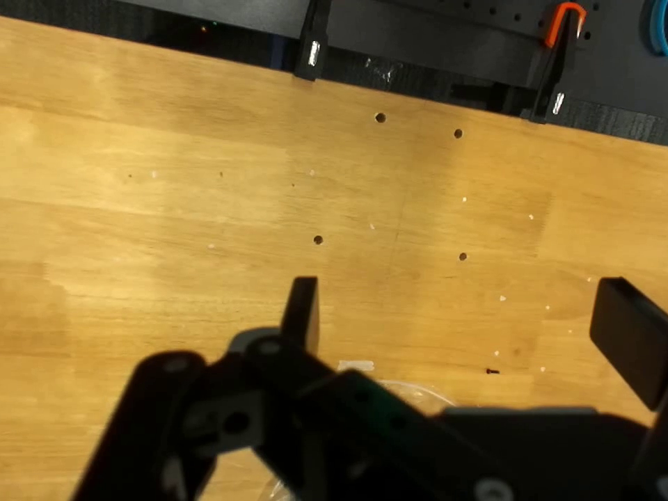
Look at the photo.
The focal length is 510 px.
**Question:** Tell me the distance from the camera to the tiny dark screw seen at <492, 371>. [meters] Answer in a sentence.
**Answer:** The distance between the lens and the tiny dark screw seen at <492, 371> is 0.606 m.

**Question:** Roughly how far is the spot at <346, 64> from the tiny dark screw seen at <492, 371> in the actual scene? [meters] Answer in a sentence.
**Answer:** The distance from the spot at <346, 64> to the tiny dark screw seen at <492, 371> is 0.390 m.

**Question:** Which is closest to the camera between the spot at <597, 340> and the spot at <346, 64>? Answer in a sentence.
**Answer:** Measured from the camera, the closer of the spot at <597, 340> and the spot at <346, 64> is the spot at <597, 340>.

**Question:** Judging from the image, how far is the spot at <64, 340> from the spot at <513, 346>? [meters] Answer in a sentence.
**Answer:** The spot at <64, 340> and the spot at <513, 346> sit about 0.485 m from each other.

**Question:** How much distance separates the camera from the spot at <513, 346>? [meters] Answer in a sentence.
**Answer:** The camera sees the spot at <513, 346> at a depth of 0.600 m.

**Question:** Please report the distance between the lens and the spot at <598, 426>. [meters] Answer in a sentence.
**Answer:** The depth of the spot at <598, 426> is 0.089 m.

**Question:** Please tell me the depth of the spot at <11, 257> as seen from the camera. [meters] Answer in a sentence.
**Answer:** The depth of the spot at <11, 257> is 0.482 m.

